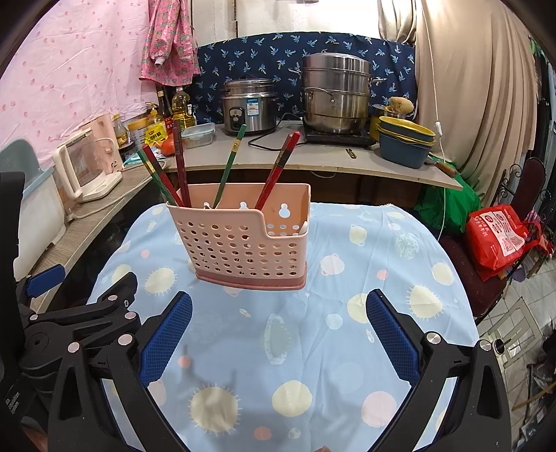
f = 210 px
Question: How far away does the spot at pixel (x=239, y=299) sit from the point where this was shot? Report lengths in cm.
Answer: About 31.3 cm

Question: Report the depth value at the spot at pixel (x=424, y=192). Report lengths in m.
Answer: About 0.742 m

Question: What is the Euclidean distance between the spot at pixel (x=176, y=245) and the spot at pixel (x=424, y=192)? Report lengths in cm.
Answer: About 90.4 cm

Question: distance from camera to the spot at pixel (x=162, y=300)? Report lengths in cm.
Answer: About 30.7 cm

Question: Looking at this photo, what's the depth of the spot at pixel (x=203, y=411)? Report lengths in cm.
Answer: About 18.2 cm

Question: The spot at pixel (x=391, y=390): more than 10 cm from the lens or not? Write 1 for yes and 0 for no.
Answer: 1

